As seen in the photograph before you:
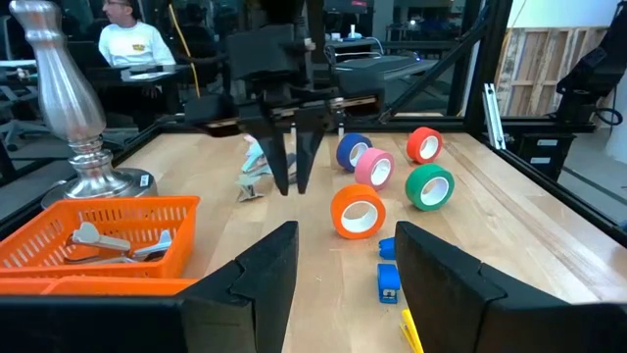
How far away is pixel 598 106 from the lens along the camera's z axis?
0.74 m

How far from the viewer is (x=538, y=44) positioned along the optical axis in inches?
122.20

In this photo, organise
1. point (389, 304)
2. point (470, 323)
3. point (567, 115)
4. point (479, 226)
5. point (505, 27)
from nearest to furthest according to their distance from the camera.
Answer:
1. point (470, 323)
2. point (389, 304)
3. point (479, 226)
4. point (505, 27)
5. point (567, 115)

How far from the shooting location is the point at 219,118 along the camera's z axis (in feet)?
0.97

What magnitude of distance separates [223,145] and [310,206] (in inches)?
11.96

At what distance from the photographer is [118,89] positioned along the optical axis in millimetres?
1774

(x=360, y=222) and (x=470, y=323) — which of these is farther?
(x=360, y=222)

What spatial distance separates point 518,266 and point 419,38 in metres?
3.12

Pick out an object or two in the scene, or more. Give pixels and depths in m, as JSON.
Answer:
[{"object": "grey stapler remover", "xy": [255, 172], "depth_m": 0.529}]

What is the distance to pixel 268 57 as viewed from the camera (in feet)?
0.81

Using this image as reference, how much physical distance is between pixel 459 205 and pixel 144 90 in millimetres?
1872

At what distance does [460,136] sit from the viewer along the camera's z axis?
74.0cm

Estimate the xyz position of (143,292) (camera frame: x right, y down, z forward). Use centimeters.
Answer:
(-13.3, 8.7, 24.2)

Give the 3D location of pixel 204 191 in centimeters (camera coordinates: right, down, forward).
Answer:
(-17.2, 1.8, 48.6)

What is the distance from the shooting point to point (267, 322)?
0.229 feet

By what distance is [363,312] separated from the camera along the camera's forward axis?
28.9 centimetres

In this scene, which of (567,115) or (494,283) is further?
(567,115)

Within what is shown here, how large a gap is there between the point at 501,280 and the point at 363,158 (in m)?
0.40
